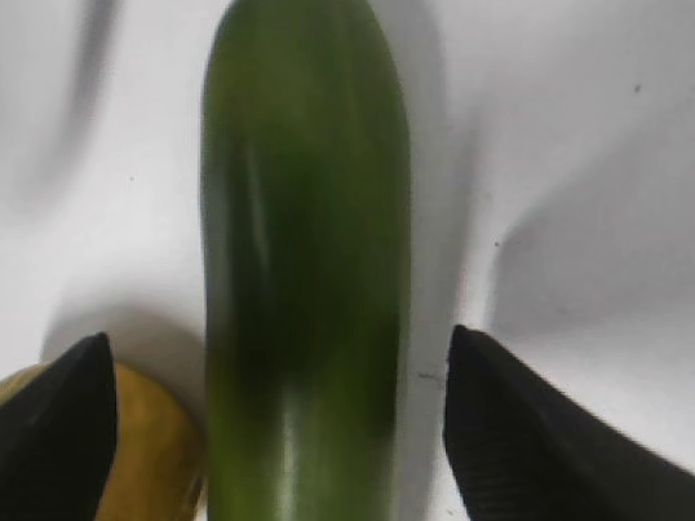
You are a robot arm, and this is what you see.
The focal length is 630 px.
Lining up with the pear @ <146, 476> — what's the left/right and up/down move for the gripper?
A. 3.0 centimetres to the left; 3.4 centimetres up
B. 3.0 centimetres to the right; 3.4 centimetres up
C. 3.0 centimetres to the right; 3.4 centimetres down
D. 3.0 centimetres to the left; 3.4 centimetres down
D
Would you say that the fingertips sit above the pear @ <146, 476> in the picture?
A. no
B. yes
B
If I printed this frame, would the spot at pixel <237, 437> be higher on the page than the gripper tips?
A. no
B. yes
A
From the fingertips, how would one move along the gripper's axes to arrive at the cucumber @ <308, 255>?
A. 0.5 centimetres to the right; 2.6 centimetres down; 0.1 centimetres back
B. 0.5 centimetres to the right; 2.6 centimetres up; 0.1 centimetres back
B
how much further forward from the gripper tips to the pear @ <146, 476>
1.0 centimetres
